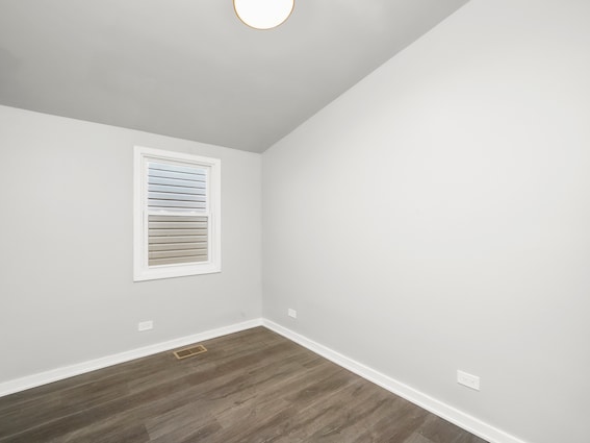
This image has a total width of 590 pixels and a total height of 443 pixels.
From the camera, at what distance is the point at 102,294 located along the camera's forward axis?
270cm

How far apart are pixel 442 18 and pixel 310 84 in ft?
3.74

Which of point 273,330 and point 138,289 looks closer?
point 138,289

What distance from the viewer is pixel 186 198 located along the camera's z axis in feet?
11.1

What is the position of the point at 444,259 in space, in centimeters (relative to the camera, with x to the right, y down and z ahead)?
(113, 28, 207)

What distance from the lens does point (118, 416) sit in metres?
2.00

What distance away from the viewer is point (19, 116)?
91.5 inches

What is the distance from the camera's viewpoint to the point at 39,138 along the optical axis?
7.89 feet

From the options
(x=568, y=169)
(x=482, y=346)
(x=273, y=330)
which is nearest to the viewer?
(x=568, y=169)

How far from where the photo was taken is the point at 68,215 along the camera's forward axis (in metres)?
2.53

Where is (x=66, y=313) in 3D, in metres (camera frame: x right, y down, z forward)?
(-2.16, 0.86, 2.52)

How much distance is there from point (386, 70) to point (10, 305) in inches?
152

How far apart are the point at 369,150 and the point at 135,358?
322 cm

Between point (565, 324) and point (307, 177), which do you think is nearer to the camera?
point (565, 324)

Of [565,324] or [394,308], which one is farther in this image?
[394,308]

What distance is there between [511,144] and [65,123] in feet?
12.0

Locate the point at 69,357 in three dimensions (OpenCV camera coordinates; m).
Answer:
(-2.13, 1.28, 2.52)

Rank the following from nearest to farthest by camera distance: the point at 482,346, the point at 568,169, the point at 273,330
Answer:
the point at 568,169
the point at 482,346
the point at 273,330

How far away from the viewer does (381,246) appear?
247cm

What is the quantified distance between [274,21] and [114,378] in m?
3.19

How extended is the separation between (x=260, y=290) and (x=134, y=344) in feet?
5.40

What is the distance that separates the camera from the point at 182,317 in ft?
10.5

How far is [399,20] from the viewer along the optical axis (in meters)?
2.05
